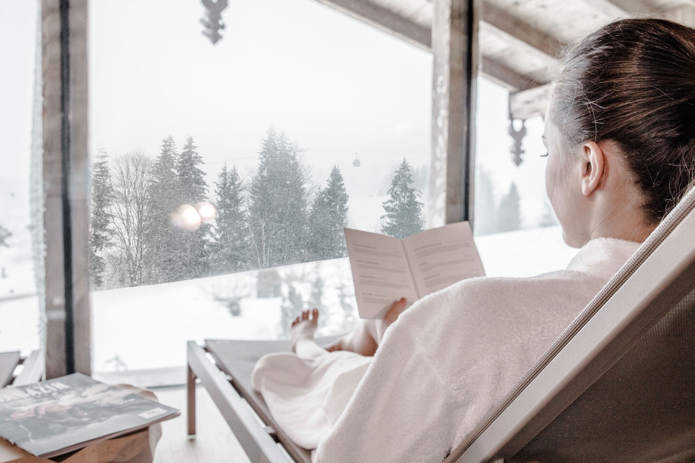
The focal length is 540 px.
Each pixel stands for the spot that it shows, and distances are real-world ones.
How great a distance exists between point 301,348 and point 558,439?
1.01 m

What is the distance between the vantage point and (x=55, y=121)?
207 cm

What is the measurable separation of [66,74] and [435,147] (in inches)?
68.0

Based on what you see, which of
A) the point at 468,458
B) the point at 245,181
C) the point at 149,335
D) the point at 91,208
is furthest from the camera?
the point at 149,335

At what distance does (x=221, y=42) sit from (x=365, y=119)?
70cm

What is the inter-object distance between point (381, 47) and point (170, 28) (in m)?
0.97

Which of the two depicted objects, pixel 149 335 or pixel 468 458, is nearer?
pixel 468 458

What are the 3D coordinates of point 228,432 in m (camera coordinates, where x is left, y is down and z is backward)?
(0.41, 0.69, -1.82)

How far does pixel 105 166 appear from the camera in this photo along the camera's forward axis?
167cm

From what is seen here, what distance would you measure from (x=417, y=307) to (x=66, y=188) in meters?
1.91

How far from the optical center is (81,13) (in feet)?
6.92

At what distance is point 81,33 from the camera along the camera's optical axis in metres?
2.10

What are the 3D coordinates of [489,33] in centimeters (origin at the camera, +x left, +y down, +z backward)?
(-76, -107, -292)

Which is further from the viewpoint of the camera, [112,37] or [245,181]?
[112,37]

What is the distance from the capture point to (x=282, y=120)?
230 cm

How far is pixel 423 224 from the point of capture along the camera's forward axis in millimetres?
2725

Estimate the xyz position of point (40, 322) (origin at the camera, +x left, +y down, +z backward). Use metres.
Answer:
(1.25, 0.37, -2.16)

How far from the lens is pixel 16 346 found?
2143 mm

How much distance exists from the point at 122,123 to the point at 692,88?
193 centimetres

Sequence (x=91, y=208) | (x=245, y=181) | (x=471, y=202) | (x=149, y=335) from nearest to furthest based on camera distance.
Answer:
(x=245, y=181) → (x=91, y=208) → (x=149, y=335) → (x=471, y=202)

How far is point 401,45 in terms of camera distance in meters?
2.72

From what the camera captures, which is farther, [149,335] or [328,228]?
[149,335]

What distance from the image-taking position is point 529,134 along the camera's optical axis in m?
2.90
